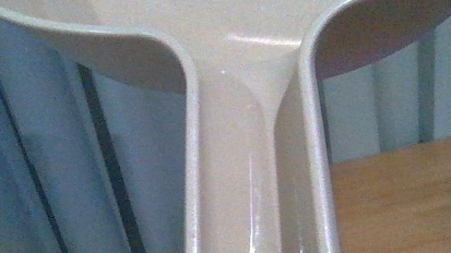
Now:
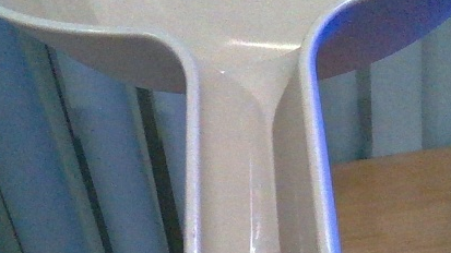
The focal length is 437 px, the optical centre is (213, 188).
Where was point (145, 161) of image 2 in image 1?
[105, 184]
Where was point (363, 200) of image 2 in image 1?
hidden
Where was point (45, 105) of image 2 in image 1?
out of view
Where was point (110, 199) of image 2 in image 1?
[71, 225]
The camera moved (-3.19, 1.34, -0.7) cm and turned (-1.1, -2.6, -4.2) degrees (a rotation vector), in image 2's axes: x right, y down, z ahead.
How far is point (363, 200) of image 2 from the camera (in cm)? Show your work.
In image 1: hidden, so can't triangulate
Estimated depth ~ 66.9 cm
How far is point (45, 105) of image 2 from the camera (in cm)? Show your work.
In image 1: out of view, so can't triangulate
Estimated depth ~ 75.6 cm
